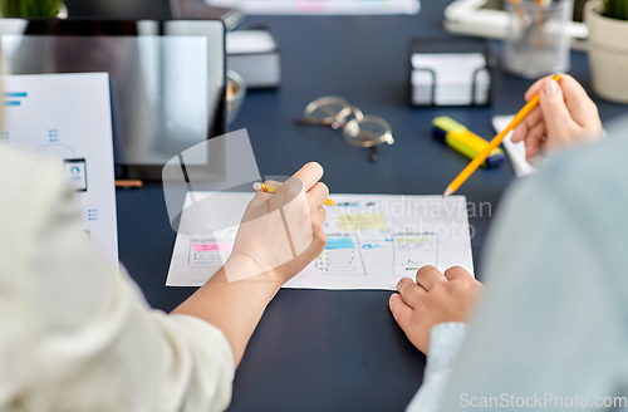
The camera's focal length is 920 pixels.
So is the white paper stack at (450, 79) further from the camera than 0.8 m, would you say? Yep
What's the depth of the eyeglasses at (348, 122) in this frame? About 1.096 m
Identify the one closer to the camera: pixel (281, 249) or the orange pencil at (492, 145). Pixel (281, 249)
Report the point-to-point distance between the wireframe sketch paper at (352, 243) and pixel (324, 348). About 0.139 m
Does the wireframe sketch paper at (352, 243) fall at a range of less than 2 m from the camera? Yep
